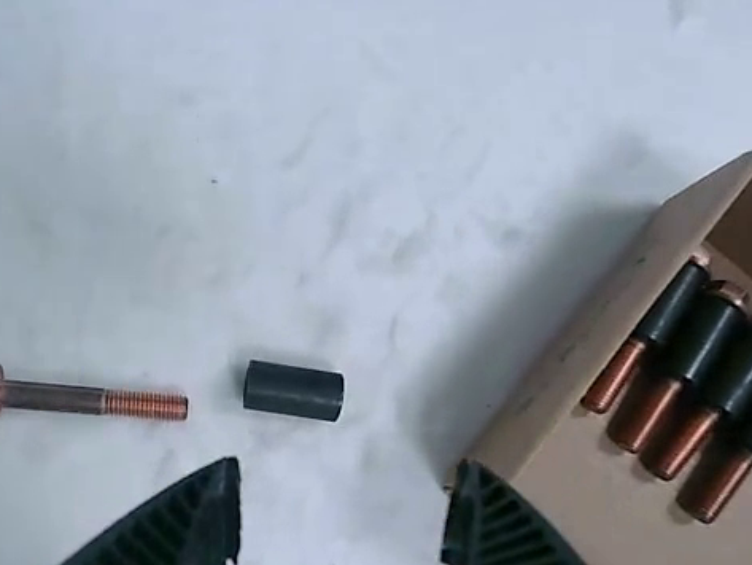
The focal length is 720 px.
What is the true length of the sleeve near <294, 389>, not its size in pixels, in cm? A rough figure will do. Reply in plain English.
Estimated 3 cm.
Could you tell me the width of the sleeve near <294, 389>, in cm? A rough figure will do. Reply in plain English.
roughly 2 cm
